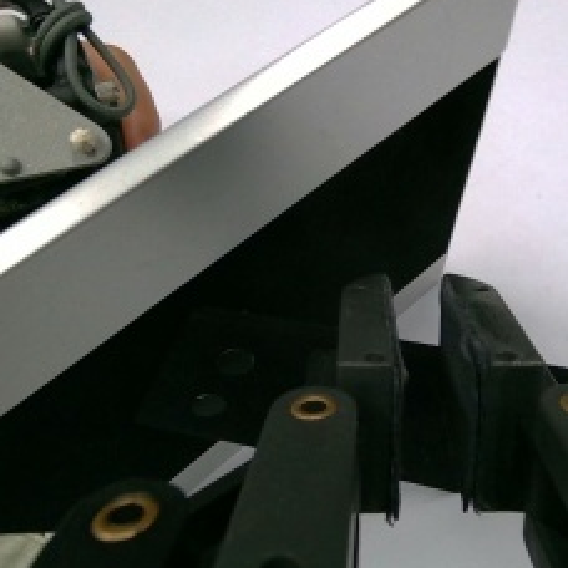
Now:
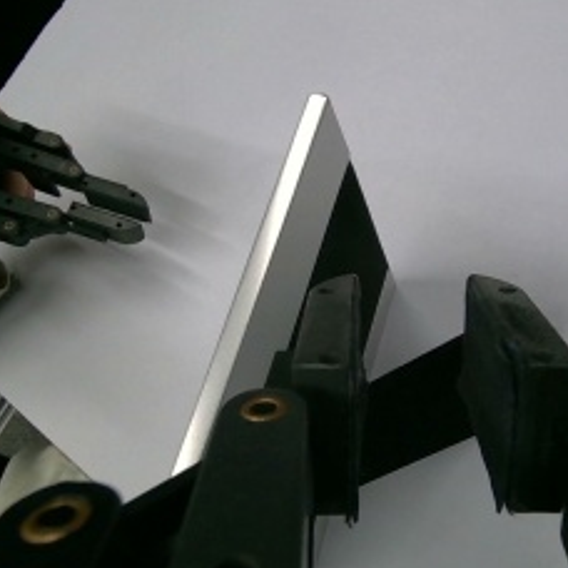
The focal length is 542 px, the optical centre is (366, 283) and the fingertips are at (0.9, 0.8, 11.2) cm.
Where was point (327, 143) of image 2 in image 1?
[462, 8]
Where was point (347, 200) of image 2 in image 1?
[456, 111]
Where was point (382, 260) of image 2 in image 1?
[436, 250]
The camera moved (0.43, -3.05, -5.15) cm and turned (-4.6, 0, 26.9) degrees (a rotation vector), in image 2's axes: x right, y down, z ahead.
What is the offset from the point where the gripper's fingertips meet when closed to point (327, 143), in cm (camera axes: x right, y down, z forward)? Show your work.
In image 1: (462, 8)
Lens distortion: small
Without the rotation = (462, 8) rotated by (4.6, 0, -26.9) degrees = (315, -62)
Disparity in y = -62 - 143 = -205 px
Pixels from centre = -62 - 283 = -345 px
Depth = (focal length · move down - pixels from centre · move ahead) / disparity = (542 · (-3.05) - (-345) · (-5.15)) / (-205) = (-1653.1 - 1776.75) / (-205) = -3429.85 / (-205) = 16.7 cm
Right of the camera = (x - centre x) · depth / focal length = (327 - 366) · 16.7 / 542 = -1.2 cm
Down from the camera = (y - centre y) · depth / focal length = (143 - 283) · 16.7 / 542 = -4.3 cm
Offset = (right, down, depth) - fingertips = (-1.2, -4.3, 16.7) - (0.9, 0.8, 11.2) = (-2.1, -5.1, 5.5) cm
Would the fingertips close on that exact spot? no
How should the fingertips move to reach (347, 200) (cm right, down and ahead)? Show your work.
In image 1: (456, 111)
Lens distortion: small
Without the rotation = (456, 111) rotated by (4.6, 0, -26.9) degrees = (358, 40)
Disparity in y = 40 - 200 = -160 px
Pixels from centre = 40 - 283 = -243 px
Depth = (focal length · move down - pixels from centre · move ahead) / disparity = (542 · (-3.05) - (-243) · (-5.15)) / (-160) = (-1653.1 - 1251.45) / (-160) = -2904.55 / (-160) = 18.2 cm
Right of the camera = (x - centre x) · depth / focal length = (347 - 366) · 18.2 / 542 = -0.6 cm
Down from the camera = (y - centre y) · depth / focal length = (200 - 283) · 18.2 / 542 = -2.8 cm
Offset = (right, down, depth) - fingertips = (-0.6, -2.8, 18.2) - (0.9, 0.8, 11.2) = (-1.5, -3.6, 7.0) cm
Would the fingertips close on that exact spot? no
